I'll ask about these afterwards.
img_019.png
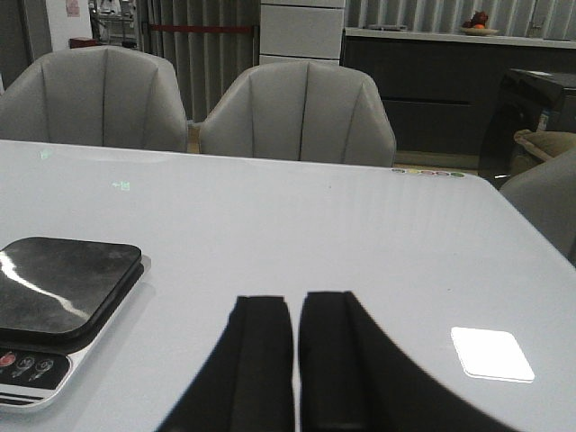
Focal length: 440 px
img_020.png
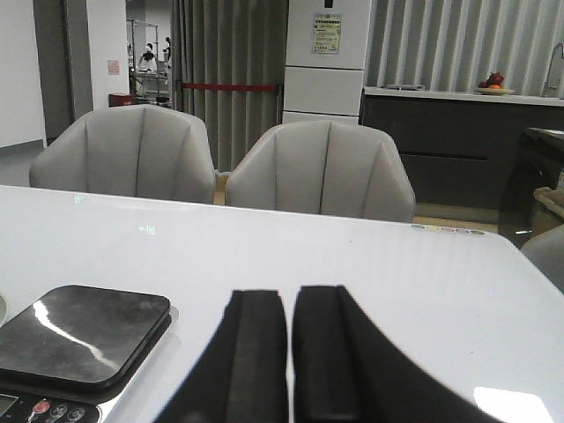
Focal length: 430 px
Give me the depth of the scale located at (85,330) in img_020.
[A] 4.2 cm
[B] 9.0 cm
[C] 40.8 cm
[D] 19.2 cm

[C]

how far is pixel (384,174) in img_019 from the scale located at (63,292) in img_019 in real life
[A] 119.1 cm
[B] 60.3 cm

[B]

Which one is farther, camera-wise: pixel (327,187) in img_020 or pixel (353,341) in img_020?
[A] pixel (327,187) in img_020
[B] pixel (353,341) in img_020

[A]

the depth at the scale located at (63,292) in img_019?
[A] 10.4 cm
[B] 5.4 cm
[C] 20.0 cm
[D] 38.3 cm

[D]

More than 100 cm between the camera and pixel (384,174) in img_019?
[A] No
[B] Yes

[A]

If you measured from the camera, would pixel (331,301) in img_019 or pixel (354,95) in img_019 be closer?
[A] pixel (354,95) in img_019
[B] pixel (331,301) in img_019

[B]

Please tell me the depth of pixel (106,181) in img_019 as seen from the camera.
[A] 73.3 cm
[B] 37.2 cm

[A]

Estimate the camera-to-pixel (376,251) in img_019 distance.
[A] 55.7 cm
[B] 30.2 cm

[A]

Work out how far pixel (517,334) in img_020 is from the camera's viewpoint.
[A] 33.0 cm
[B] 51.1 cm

[B]

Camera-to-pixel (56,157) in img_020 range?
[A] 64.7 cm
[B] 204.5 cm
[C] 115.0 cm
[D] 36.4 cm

[C]

